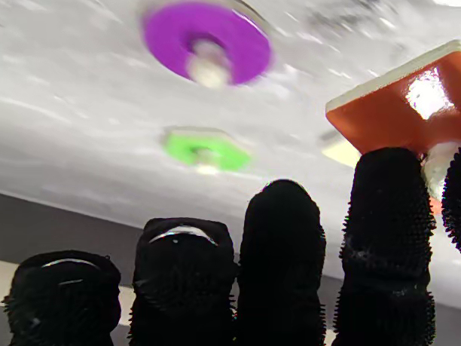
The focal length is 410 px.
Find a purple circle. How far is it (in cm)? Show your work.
Location: (186, 22)
Edge pixels: (143, 32), (270, 50)
Apparent size = √((270 − 143)² + (50 − 32)²) = 128 px
Real size ≈ 4.1 cm
Distance from the camera = focal length × real size / apparent size = 410 × 4.1 / 128 = 13.1 cm
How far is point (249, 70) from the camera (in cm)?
14.1
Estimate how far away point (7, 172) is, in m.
0.31
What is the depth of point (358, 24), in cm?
11.9
